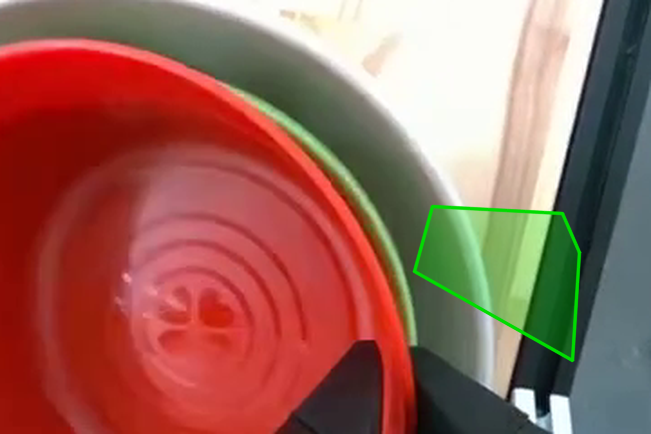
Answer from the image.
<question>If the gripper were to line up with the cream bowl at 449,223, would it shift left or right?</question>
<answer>right</answer>
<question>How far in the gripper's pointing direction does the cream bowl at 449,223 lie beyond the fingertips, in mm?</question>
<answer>Around 23 millimeters forward.</answer>
